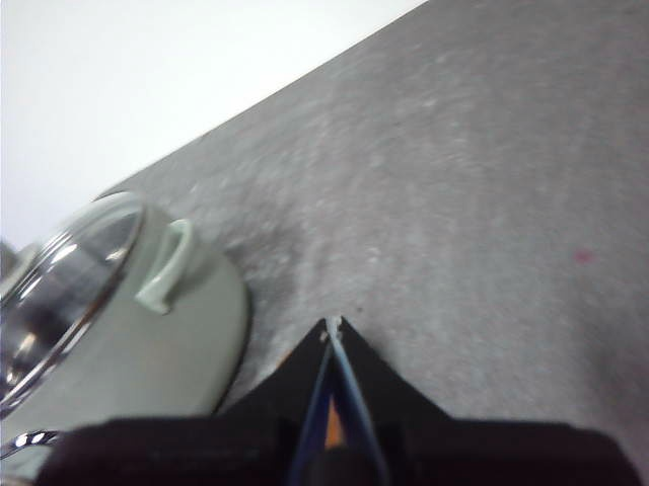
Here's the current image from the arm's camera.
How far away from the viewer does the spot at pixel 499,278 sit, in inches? 11.9in
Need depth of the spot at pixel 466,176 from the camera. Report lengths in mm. 385mm
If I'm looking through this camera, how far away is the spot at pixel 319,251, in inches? 17.2in
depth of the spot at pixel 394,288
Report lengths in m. 0.352m
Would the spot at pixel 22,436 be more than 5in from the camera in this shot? yep
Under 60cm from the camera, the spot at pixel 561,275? yep
